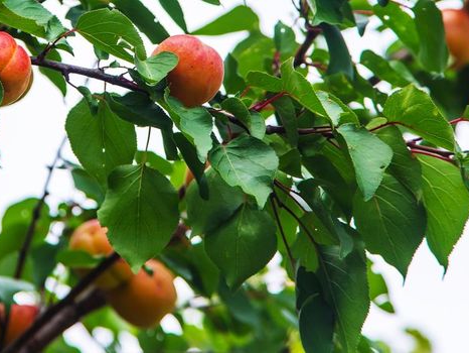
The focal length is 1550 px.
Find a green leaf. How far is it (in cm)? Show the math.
Location: (443, 206)
Edges: (440, 159), (448, 267)
Apparent span = sqrt((448 - 440)**2 + (267 - 159)**2) = 108 px
True span ~ 7.4 cm
Depth = focal length * true span / apparent span = 1550 * 7.4 / 108 = 106.2 cm
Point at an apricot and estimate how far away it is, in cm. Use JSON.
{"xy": [3, 63], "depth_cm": 101.2}
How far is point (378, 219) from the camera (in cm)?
105.7
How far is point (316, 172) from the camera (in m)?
1.050
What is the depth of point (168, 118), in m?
1.023
